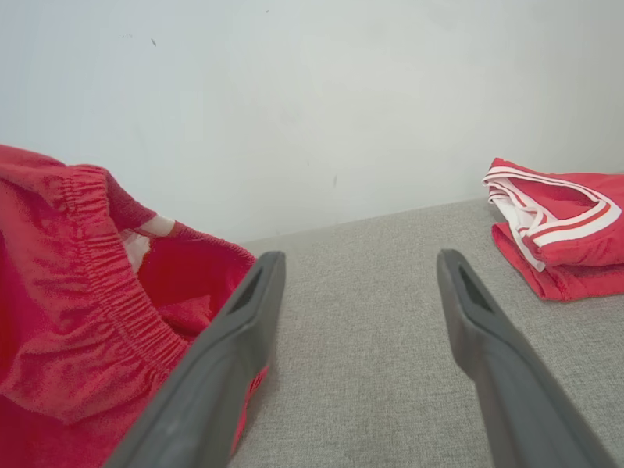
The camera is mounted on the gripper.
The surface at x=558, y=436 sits 5 centimeters from the camera.
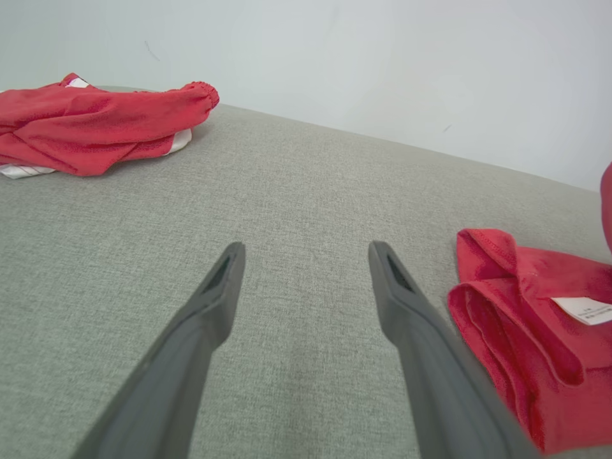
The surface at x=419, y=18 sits 48 centimeters from the camera.
